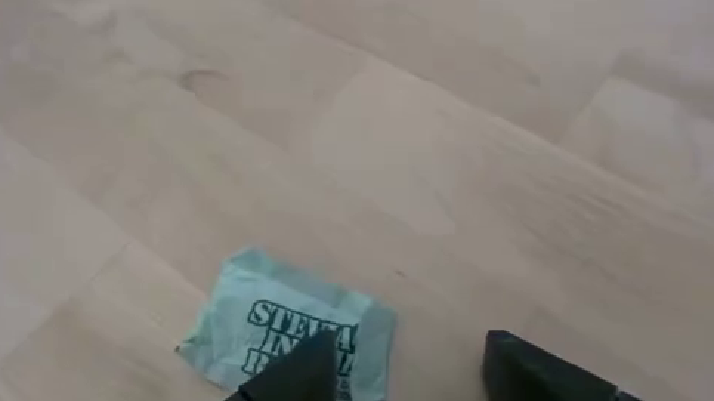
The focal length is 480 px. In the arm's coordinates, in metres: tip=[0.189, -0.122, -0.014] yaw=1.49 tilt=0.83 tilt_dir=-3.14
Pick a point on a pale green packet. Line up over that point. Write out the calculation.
Pale green packet: pixel (274, 304)
Going straight down, the gripper lands at: (409, 355)
Gap right in the picture ≈ -0.034 m
Gap up in the picture ≈ 0.013 m
Picture right, in the arm's axes = (cos(yaw), sin(yaw)) = (cos(1.49), sin(1.49)) = (0.081, 0.997)
Picture up, in the arm's axes = (-sin(yaw), cos(yaw)) = (-0.997, 0.081)
Move = gap right × picture right + gap up × picture up = -0.034 × (0.081, 0.997) + 0.013 × (-0.997, 0.081) = (-0.016, -0.033) m
New position = tip + move = (0.189, -0.122) + (-0.016, -0.033) = (0.173, -0.155) m
Length of the move = √((-0.016)² + (-0.033)²) = 0.037 m
Lined up already (within 0.02 m)? 0.037 ≥ 0.02, so no
